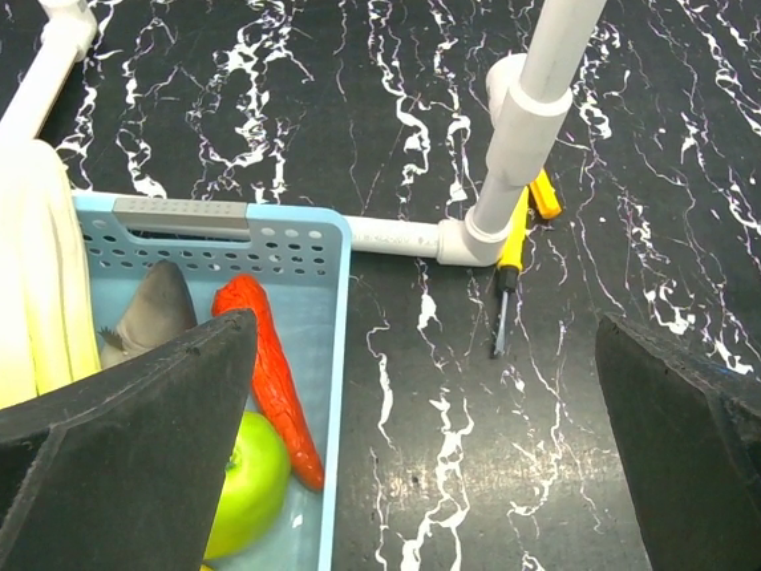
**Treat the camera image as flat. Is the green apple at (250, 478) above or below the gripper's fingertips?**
In the camera image, the green apple at (250, 478) is below the gripper's fingertips.

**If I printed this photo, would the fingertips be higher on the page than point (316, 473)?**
Yes.

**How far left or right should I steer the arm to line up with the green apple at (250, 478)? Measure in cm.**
9.0 cm left, approximately.

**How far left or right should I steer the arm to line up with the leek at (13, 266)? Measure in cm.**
21.7 cm left, approximately.

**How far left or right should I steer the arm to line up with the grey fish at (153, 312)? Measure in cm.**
17.0 cm left, approximately.

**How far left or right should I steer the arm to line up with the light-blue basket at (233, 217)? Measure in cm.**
12.0 cm left, approximately.

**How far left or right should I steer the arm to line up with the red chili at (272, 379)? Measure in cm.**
9.7 cm left, approximately.

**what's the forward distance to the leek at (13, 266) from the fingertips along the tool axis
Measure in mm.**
Looks like 104 mm.

